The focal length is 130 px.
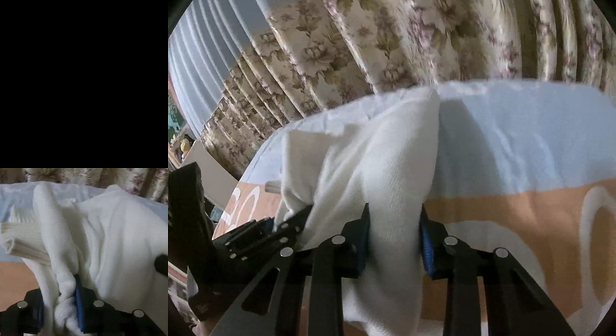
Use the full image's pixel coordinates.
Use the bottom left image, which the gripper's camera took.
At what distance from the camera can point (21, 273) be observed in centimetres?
15.1

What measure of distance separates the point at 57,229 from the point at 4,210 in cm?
17.1

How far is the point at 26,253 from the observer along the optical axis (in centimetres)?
11.2

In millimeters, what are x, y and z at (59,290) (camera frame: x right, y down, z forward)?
(-19, 31, 104)

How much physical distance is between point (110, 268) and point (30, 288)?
92mm

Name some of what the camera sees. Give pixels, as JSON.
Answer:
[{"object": "ribbed cuff", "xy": [20, 240]}]

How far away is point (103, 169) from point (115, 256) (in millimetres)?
513

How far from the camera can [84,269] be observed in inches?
5.22

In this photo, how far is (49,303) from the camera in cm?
9.1

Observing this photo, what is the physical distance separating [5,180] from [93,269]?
0.592 m

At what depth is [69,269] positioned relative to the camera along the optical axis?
0.115 meters

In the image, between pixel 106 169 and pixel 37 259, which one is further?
pixel 106 169

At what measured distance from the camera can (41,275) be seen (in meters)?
0.107

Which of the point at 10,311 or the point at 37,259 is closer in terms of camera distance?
the point at 10,311

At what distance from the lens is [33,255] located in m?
0.114

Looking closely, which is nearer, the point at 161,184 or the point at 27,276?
the point at 27,276

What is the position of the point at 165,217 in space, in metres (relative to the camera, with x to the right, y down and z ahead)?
(0.250, -0.096, 0.338)

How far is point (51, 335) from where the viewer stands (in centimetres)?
8.2
